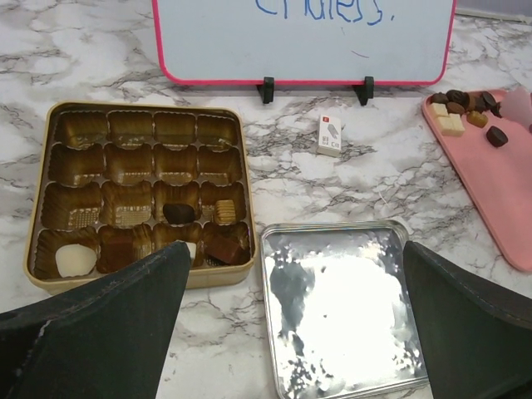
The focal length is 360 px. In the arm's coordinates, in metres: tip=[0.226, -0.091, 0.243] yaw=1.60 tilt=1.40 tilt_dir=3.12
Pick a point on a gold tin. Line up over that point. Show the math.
Gold tin: pixel (134, 158)
Where the gripper would land: (236, 339)
Error right in the image ≈ -0.122 m
Error up in the image ≈ 0.162 m
Image right, in the arm's axes = (cos(yaw), sin(yaw)) = (cos(1.60), sin(1.60)) = (-0.029, 1.000)
Image up, in the arm's axes = (-sin(yaw), cos(yaw)) = (-1.000, -0.029)
Move = error right · image right + error up · image up = -0.122 · (-0.029, 1.000) + 0.162 · (-1.000, -0.029) = (-0.158, -0.127) m
Goal = tip + move = (0.226, -0.091) + (-0.158, -0.127) = (0.068, -0.218) m
Length of the move = √((-0.158)² + (-0.127)²) = 0.203 m
Lined up before the move (within 0.02 m)? 0.203 ≥ 0.02, so no
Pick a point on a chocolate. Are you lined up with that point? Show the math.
Chocolate: pixel (178, 212)
Where the gripper would land: (236, 339)
Error right in the image ≈ -0.071 m
Error up in the image ≈ 0.110 m
Image right, in the arm's axes = (cos(yaw), sin(yaw)) = (cos(1.60), sin(1.60)) = (-0.029, 1.000)
Image up, in the arm's axes = (-sin(yaw), cos(yaw)) = (-1.000, -0.029)
Move = error right · image right + error up · image up = -0.071 · (-0.029, 1.000) + 0.110 · (-1.000, -0.029) = (-0.108, -0.074) m
Goal = tip + move = (0.226, -0.091) + (-0.108, -0.074) = (0.118, -0.165) m
Length of the move = √((-0.108)² + (-0.074)²) = 0.131 m
Lined up (within 0.02 m)? 0.131 ≥ 0.02, so no
